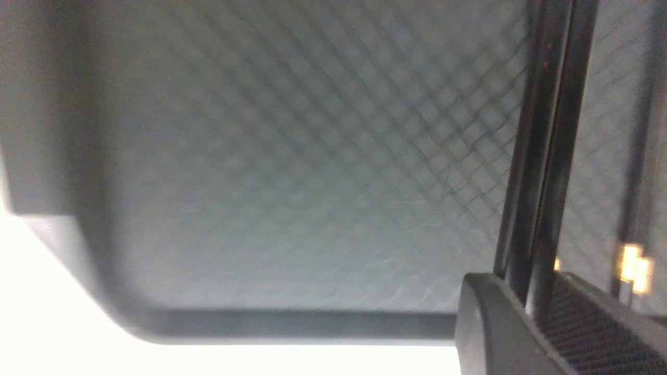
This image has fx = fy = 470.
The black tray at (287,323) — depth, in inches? Looks like 10 inches.
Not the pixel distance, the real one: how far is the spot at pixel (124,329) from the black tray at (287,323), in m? That's roughly 0.08 metres.
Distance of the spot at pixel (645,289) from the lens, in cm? Roughly 26 centimetres from the viewpoint.
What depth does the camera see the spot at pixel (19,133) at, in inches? Close to 8 inches.
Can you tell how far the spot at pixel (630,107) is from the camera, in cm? 24 centimetres or so.
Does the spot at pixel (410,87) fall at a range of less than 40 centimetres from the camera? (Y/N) Y.
